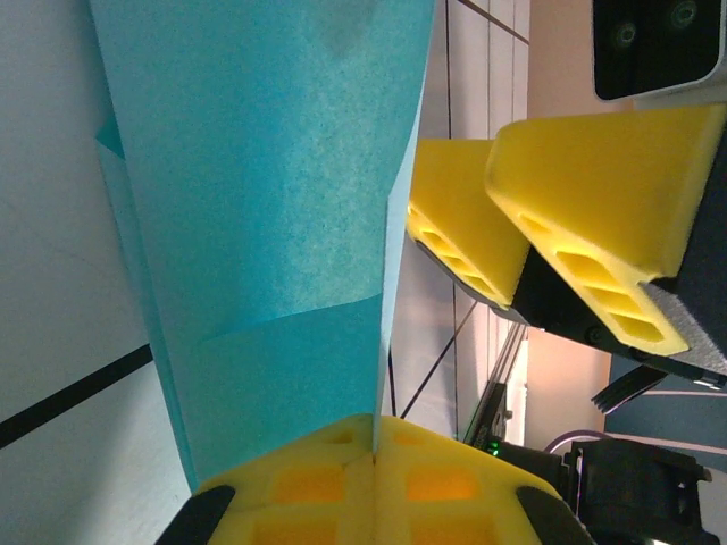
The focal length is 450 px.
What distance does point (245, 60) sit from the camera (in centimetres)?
7.2

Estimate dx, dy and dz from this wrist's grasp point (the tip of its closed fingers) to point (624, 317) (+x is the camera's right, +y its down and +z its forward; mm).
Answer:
(62, -24, 14)

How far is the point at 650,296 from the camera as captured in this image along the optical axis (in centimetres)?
8.6

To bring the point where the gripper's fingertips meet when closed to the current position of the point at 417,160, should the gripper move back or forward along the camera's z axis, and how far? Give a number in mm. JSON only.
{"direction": "forward", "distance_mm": 36}

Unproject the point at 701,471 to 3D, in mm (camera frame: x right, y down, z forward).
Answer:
(235, 136, 308)

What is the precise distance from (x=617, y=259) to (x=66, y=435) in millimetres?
104

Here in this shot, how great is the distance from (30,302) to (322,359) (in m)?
0.052

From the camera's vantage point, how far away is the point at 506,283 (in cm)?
15.0

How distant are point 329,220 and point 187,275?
29 millimetres

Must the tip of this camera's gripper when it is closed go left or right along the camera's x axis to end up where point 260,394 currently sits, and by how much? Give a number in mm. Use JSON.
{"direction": "left", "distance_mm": 21}

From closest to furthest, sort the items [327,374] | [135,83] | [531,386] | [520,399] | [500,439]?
[135,83] < [327,374] < [500,439] < [520,399] < [531,386]

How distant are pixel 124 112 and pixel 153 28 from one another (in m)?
0.013

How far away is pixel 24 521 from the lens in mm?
73

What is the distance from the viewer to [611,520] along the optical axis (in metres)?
0.295

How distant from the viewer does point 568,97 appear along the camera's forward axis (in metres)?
0.522

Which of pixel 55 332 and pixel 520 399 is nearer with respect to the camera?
pixel 55 332

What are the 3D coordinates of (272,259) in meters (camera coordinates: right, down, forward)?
(-0.017, -0.003, 0.086)

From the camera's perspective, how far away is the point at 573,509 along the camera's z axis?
1.025 feet

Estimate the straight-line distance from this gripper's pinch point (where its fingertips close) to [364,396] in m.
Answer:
0.009

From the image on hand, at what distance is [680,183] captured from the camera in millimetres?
79

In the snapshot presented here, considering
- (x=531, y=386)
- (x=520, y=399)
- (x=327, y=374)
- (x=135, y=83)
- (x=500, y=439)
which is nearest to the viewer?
(x=135, y=83)

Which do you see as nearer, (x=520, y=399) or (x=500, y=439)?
(x=500, y=439)

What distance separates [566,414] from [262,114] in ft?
2.348

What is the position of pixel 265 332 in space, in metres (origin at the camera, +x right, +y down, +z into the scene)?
(-0.019, 0.011, 0.088)

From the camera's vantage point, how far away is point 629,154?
82 mm

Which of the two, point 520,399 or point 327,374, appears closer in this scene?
point 327,374
